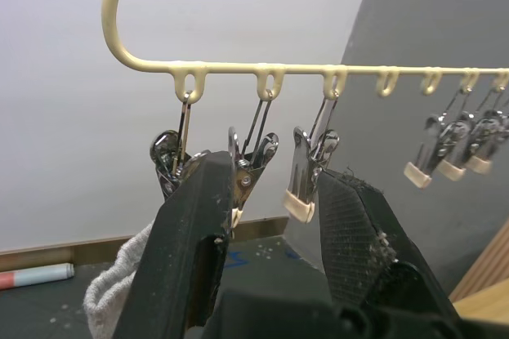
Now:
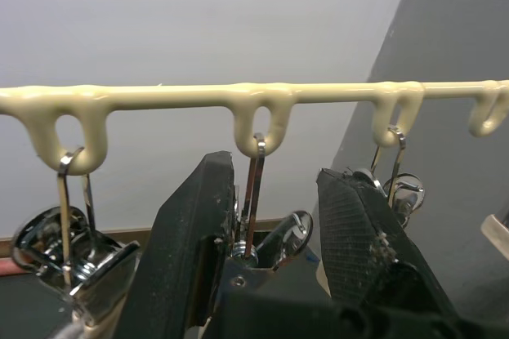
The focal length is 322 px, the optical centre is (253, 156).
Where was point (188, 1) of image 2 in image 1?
[172, 23]
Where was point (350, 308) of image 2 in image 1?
on the gripper
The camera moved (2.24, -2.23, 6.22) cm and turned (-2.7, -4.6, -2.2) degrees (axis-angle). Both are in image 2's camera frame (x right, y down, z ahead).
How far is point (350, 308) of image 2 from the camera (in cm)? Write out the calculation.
In image 1: it moves with the camera, so can't triangulate
Estimated depth ≈ 5.1 cm
